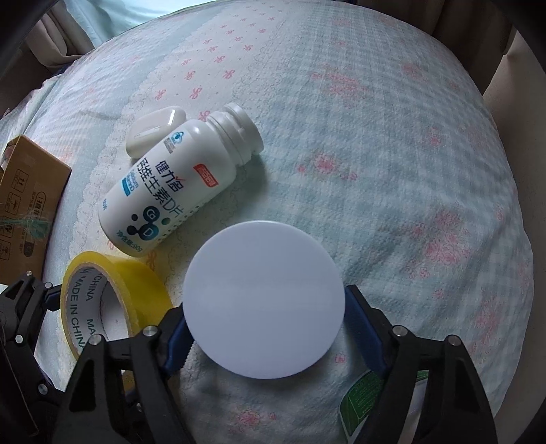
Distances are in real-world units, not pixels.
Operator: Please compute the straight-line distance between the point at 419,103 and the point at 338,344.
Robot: 0.217 m
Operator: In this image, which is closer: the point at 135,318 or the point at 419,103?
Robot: The point at 135,318
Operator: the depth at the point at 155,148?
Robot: 0.093 m
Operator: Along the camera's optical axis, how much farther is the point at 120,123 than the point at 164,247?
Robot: 0.033 m
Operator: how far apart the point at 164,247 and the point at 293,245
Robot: 0.090 m
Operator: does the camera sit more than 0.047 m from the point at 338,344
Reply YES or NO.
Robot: YES
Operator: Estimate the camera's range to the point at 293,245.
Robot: 0.082 m
